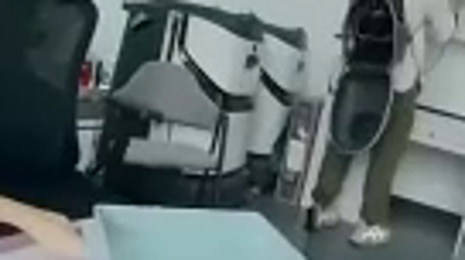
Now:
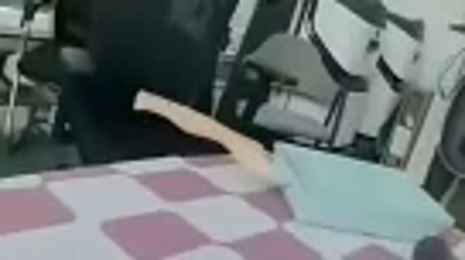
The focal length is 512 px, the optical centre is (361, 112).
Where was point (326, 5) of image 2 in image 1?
[197, 25]
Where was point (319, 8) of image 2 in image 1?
[190, 29]
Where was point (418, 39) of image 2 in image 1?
[301, 47]
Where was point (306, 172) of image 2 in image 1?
[132, 242]
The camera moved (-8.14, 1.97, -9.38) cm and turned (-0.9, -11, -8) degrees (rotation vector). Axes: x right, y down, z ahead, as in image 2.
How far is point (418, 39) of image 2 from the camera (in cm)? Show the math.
In image 1: (301, 47)
Lens distortion: small
With the camera's turn undone = (301, 47) rotated by (0.9, 11, 8) degrees = (410, 38)
Disparity in x = 410 - 418 = -8 px, too small to triangulate
Depth ≈ 351.8 cm
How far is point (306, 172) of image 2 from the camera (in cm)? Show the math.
In image 1: (132, 242)
Lens distortion: too large to triangulate
Depth ≈ 65.7 cm
